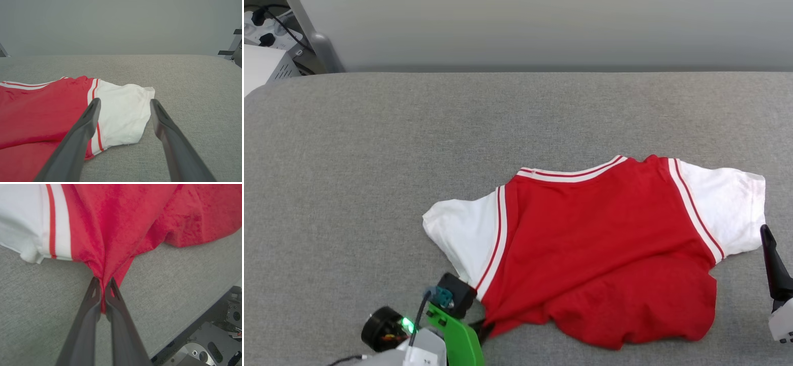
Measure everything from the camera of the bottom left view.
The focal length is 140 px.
The vector from the spot at x=240, y=268 to the red fabric located at x=112, y=242 has a length of 177 mm.
The vector from the spot at x=171, y=320 to the spot at x=204, y=306 has a length of 46 mm.
The vector from the spot at x=171, y=261 to the spot at x=96, y=241 has a length of 87 mm.
The vector from the spot at x=121, y=334 to the spot at x=33, y=291 has a length of 88 mm.
